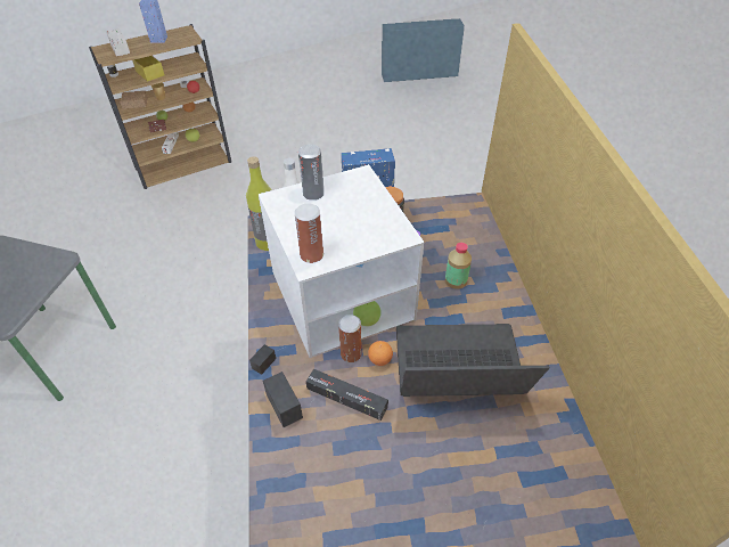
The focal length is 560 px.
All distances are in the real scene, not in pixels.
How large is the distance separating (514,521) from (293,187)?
35.89 inches

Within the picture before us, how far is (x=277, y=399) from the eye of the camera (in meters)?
1.262

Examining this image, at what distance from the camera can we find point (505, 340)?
4.703 ft

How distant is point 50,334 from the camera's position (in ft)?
8.297

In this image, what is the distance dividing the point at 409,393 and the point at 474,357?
0.657ft

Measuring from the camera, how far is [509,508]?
3.809 ft

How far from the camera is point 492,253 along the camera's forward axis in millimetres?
1659

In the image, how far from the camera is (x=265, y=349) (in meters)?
1.388

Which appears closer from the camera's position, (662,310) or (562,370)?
(662,310)

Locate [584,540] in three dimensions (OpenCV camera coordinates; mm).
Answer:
(440, 533, 1118)

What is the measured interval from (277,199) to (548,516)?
931 mm

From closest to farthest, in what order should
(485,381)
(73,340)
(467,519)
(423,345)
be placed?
(467,519), (485,381), (423,345), (73,340)

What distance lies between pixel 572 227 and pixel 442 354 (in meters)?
0.436

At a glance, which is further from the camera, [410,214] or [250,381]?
[410,214]

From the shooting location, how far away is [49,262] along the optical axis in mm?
2194

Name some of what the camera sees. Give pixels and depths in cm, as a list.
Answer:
- laptop (461, 352): 140.7 cm
- bottle (458, 267): 150.3 cm
- box (347, 394): 130.4 cm
- block (262, 359): 136.8 cm

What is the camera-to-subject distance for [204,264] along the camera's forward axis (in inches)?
110.73

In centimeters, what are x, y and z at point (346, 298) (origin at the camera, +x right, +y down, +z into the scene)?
(-4.3, 5.9, 135.3)
